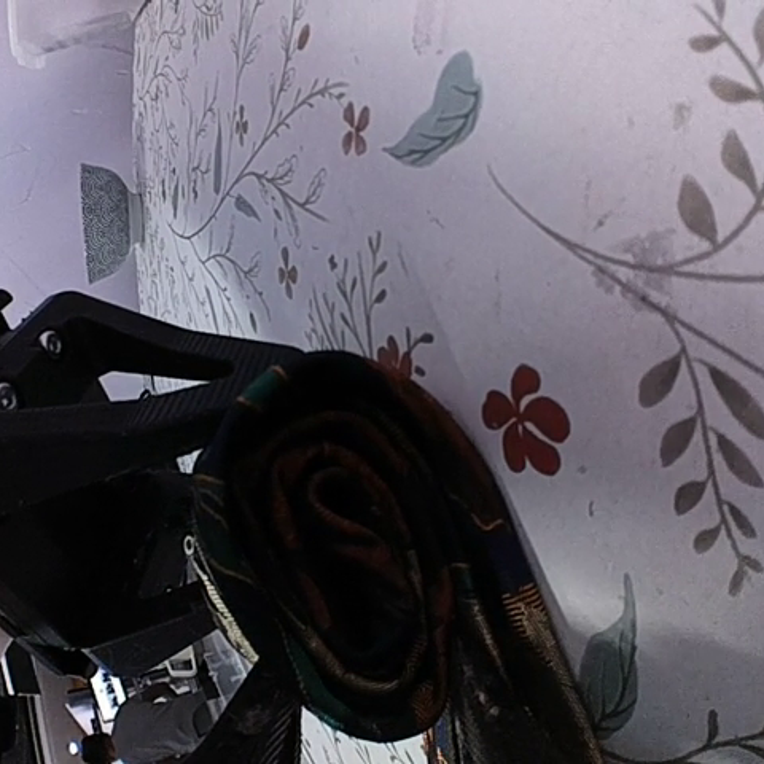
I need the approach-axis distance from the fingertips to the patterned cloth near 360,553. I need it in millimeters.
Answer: 7 millimeters
